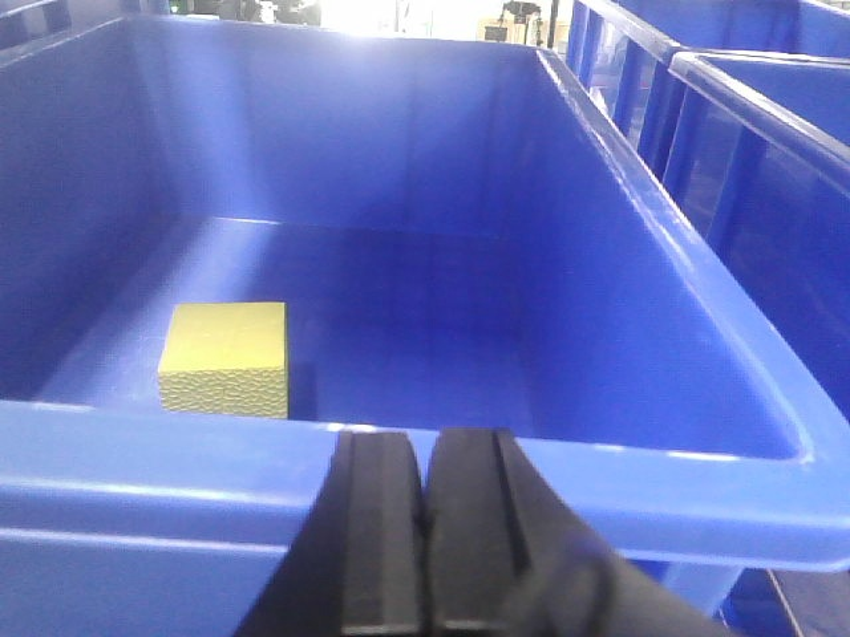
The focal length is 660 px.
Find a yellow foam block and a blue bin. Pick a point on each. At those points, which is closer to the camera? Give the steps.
Yellow foam block: at (226, 358), depth ~ 31.3 cm
Blue bin: at (626, 459), depth ~ 15.6 cm
Compare the depths: 15.6 < 31.3
Closer: blue bin
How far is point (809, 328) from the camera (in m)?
0.378
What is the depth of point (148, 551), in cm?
16.5
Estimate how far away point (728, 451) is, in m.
0.183
